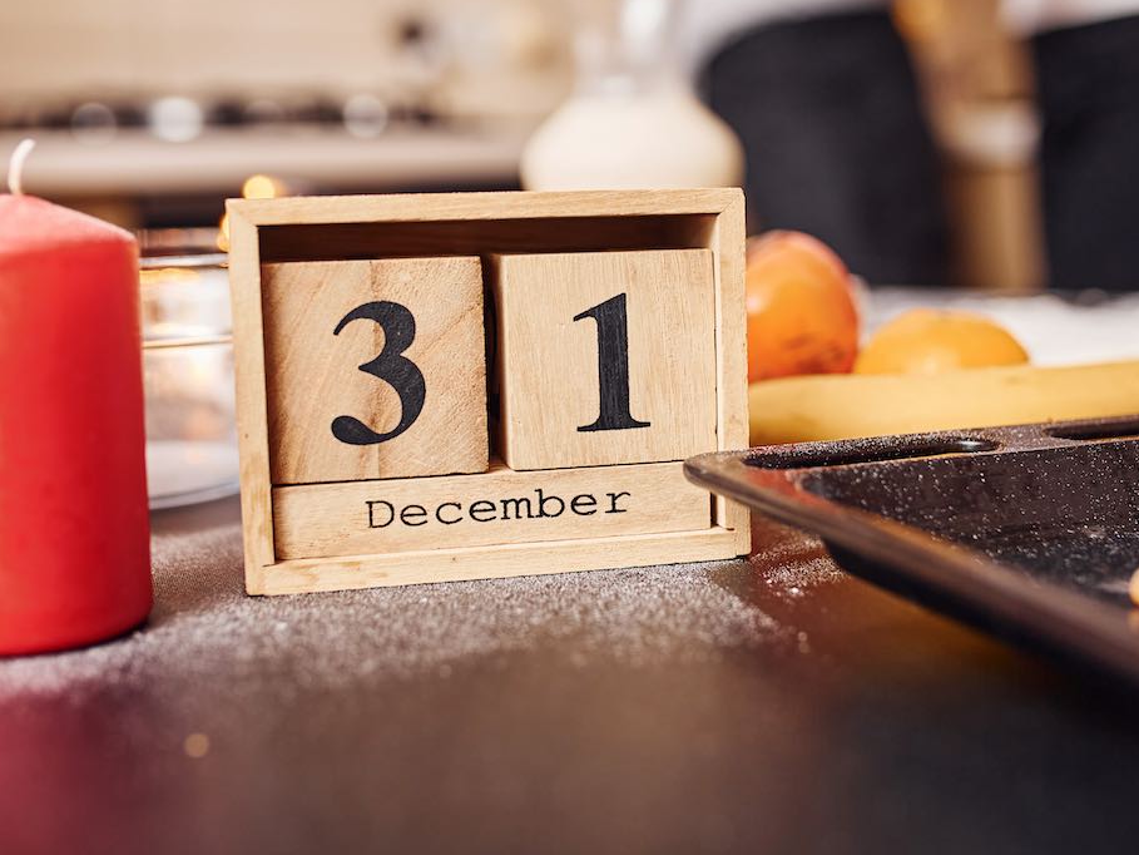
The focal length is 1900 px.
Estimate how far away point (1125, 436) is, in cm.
47.4
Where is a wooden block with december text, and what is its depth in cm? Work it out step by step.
Location: (485, 509)
Endpoints: (275, 522), (708, 498)
Size in the image = √((708 − 275)² + (522 − 498)²) = 434 px
True size ≈ 10.6 cm
Distance from the camera = focal length × true size / size in the image = 1900 × 10.6 / 434 = 46.4 cm
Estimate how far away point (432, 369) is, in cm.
46.8
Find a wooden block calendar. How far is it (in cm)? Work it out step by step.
Location: (485, 382)
Endpoints: (237, 410), (743, 351)
Size in the image = √((743 − 237)² + (410 − 351)²) = 509 px
True size ≈ 12.6 cm
Distance from the camera = focal length × true size / size in the image = 1900 × 12.6 / 509 = 47.0 cm
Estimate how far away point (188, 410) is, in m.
0.577
